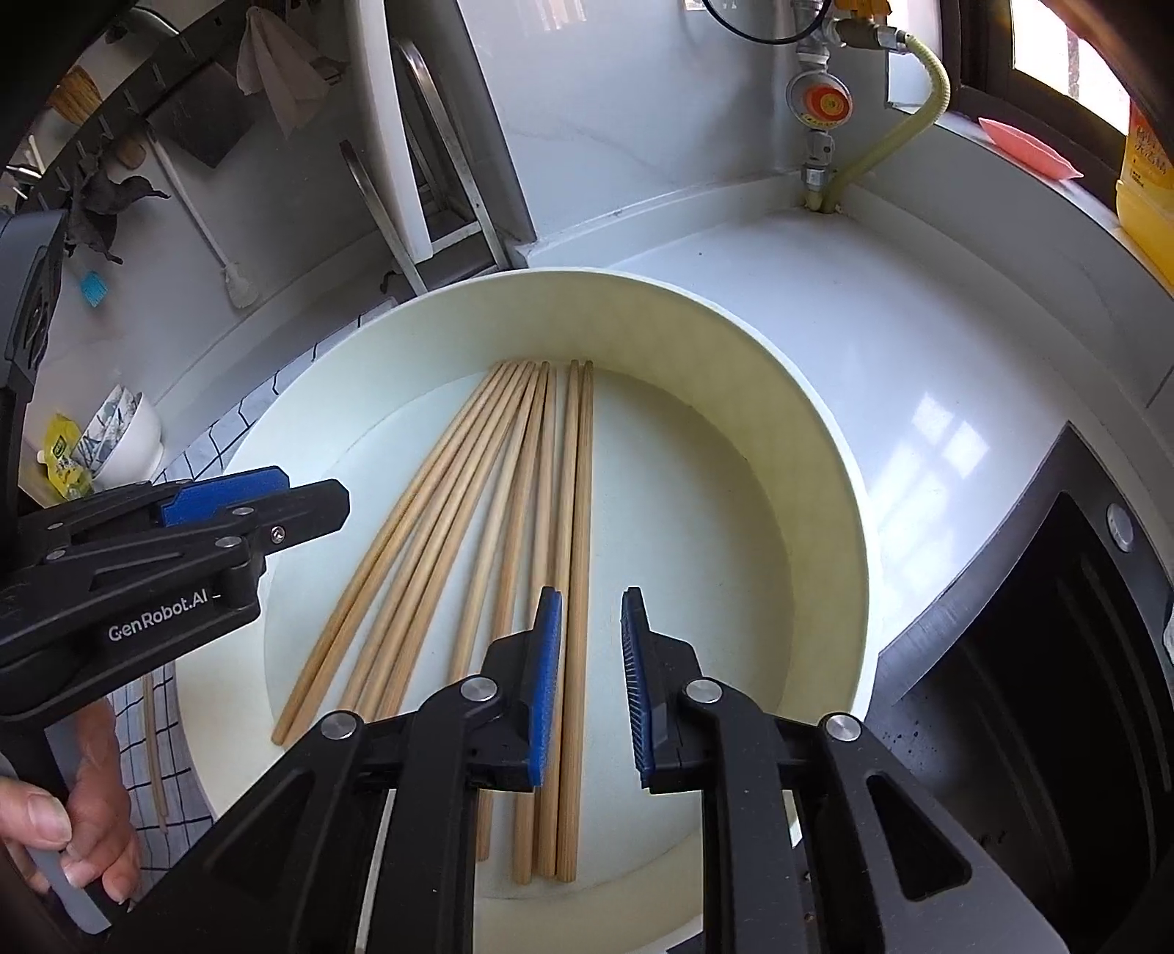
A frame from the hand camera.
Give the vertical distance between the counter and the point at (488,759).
It's 4.7 in up.
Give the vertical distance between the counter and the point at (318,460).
Its height is 1.5 in.
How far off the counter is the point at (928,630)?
It's 0.0 in up.
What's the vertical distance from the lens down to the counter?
It's 7.5 in up.
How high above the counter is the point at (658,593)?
It's 1.0 in up.
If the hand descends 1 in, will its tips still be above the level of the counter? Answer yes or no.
yes
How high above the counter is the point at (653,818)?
It's 1.0 in up.
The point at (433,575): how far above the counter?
It's 1.2 in up.
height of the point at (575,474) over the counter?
It's 1.1 in up.
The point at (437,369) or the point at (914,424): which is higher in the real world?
It's the point at (437,369).
